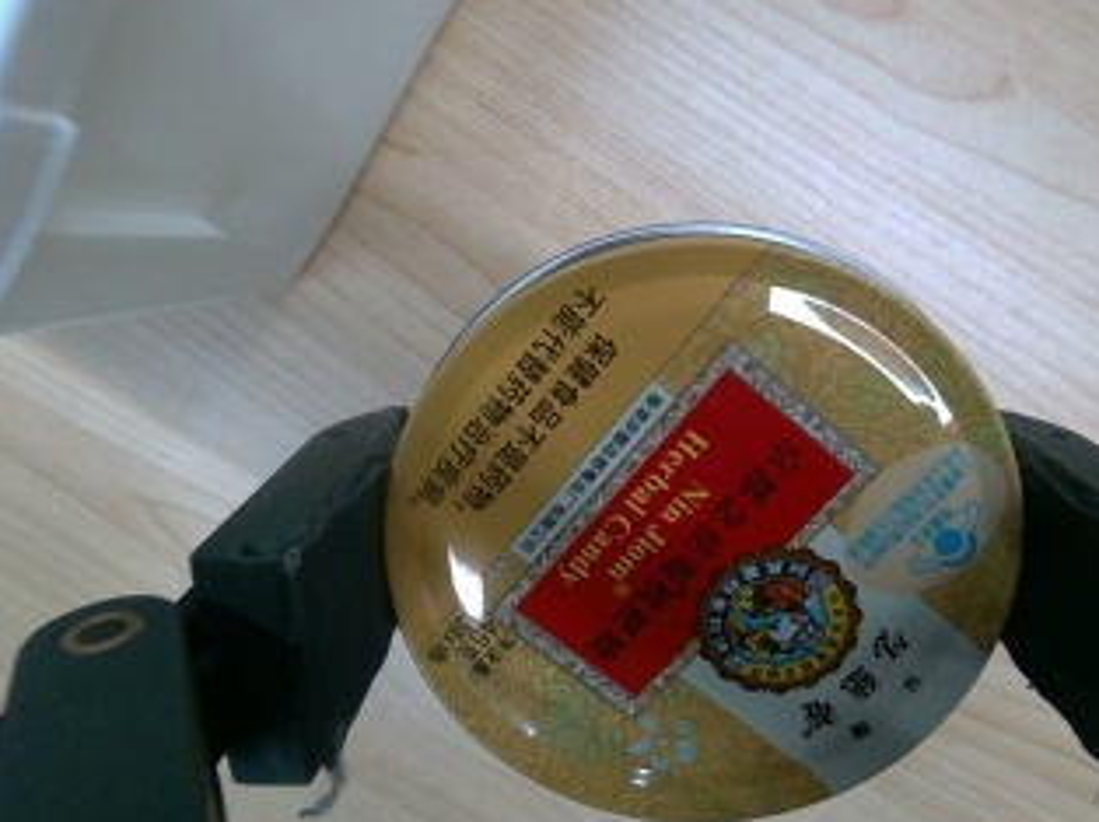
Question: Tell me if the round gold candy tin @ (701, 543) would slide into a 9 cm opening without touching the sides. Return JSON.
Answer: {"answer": true}

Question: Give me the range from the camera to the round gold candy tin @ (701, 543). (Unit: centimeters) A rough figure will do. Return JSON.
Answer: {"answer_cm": 8}

